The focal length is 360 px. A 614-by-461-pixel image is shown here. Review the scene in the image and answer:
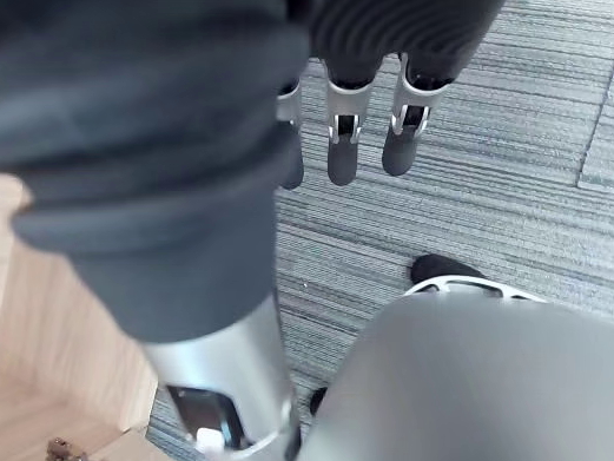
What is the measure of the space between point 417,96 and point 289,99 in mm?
46

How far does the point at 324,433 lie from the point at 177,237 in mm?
90

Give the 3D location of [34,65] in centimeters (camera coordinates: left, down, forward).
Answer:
(2.3, -1.4, 3.1)

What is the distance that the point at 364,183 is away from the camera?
59.5 centimetres

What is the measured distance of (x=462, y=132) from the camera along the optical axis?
559mm

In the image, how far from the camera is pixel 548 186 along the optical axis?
525 mm

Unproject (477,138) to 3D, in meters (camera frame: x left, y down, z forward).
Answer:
(-0.253, -0.136, 0.553)

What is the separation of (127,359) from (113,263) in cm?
70.1

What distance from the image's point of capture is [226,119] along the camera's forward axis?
4.0 cm

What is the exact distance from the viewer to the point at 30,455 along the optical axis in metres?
0.507

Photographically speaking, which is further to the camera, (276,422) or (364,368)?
(364,368)

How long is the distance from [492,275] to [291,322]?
32.9 centimetres

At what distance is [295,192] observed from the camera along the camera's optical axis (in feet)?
2.057

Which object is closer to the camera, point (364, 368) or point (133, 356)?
point (364, 368)

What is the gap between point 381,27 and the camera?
0.064 metres

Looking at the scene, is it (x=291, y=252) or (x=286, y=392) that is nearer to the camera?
(x=286, y=392)

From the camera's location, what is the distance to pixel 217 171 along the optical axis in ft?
0.134

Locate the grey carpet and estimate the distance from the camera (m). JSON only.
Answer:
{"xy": [545, 119], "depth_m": 0.531}
